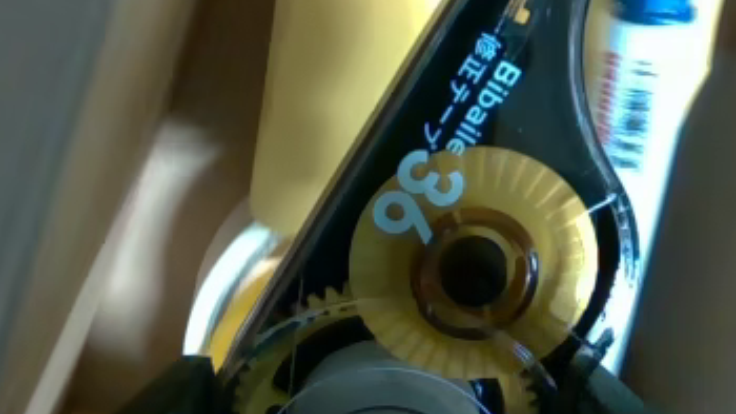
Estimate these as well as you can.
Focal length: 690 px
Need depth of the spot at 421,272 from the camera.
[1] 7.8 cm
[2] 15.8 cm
[1]
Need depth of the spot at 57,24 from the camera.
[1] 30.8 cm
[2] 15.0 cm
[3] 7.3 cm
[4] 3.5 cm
[2]
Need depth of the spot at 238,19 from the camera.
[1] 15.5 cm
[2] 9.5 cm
[1]
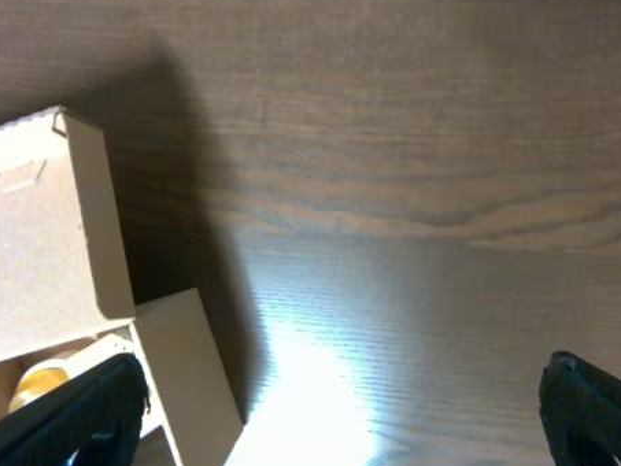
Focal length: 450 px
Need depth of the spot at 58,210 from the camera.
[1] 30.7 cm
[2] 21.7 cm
[1]
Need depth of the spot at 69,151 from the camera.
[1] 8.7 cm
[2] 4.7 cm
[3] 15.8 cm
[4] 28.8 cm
[4]
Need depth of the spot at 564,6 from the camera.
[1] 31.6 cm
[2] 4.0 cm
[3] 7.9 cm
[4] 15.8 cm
[1]
